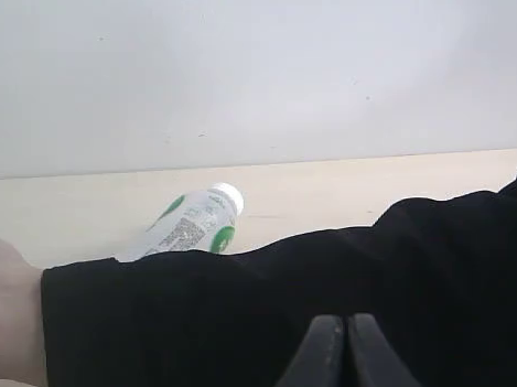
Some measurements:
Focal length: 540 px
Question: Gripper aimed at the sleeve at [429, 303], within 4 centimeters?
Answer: no

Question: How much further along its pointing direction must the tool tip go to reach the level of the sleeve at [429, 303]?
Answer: Counting only the direction the gripper points, the sleeve at [429, 303] is ahead of the jaw tips by 13.3 centimeters.

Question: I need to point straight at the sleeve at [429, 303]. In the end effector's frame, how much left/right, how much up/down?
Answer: The sideways and vertical offset from the gripper's axis to the sleeve at [429, 303] is 4.5 centimeters right and 6.6 centimeters down.

